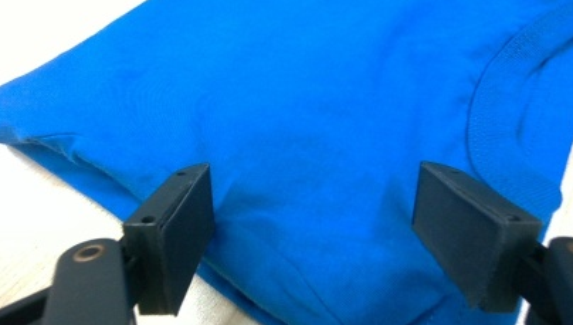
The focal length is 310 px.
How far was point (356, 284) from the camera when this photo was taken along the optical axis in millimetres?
89

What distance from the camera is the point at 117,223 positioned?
0.110 meters

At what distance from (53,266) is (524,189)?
0.536ft

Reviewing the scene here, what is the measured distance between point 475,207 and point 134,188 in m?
0.100

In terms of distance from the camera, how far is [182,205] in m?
0.072

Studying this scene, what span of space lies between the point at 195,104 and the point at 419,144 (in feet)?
0.306

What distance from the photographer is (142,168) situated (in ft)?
0.362

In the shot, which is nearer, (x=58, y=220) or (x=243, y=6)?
(x=58, y=220)

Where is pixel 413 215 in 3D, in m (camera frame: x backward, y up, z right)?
(-0.094, -0.016, 0.039)

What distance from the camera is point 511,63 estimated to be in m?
0.142

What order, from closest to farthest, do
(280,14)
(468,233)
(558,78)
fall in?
(468,233) → (558,78) → (280,14)

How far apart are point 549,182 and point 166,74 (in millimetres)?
158

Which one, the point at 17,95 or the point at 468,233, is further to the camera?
the point at 17,95

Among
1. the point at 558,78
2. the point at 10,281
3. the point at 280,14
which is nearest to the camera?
the point at 10,281

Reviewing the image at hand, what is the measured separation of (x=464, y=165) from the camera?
0.362ft

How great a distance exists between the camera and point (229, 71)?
0.146 meters

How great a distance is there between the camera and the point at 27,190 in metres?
0.125

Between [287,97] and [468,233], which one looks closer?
[468,233]

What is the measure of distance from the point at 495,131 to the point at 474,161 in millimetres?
19

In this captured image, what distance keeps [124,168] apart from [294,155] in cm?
6.0

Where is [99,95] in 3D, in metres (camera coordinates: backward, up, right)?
(-0.134, 0.029, -0.082)

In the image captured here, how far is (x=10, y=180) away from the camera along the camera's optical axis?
12.8 cm

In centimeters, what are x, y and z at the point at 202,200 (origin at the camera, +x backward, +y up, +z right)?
(-8.6, -1.1, -2.3)
